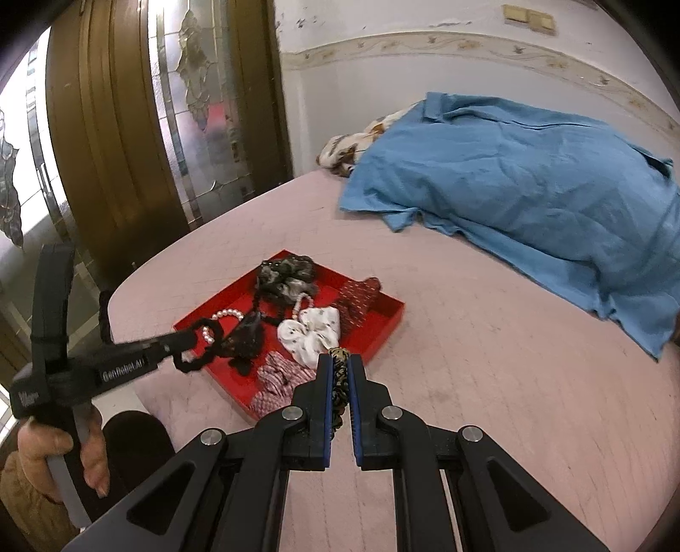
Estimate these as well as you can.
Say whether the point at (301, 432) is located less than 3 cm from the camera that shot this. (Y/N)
N
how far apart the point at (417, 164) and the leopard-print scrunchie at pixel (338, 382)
59.8 cm
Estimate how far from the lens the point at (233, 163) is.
97.4 cm
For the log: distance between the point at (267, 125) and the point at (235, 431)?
120.3 cm
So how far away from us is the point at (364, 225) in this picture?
58.2 cm
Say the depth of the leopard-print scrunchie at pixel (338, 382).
11.3 cm
